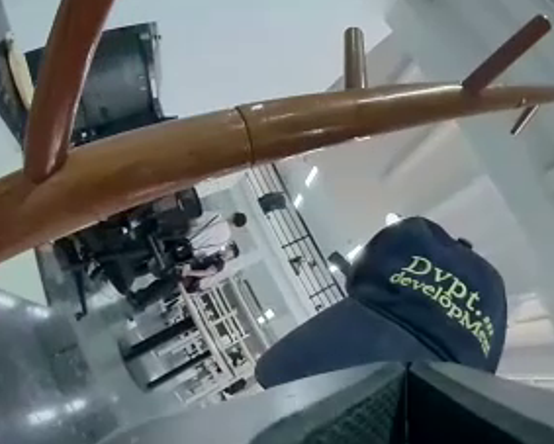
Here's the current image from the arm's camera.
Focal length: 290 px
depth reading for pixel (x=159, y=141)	0.15 metres
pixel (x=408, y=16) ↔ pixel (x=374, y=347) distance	2.10 metres
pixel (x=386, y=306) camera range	0.18 metres
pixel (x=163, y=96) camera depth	2.23 metres
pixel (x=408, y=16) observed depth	1.55 metres
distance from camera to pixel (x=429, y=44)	1.48 metres
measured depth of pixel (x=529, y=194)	1.21 metres
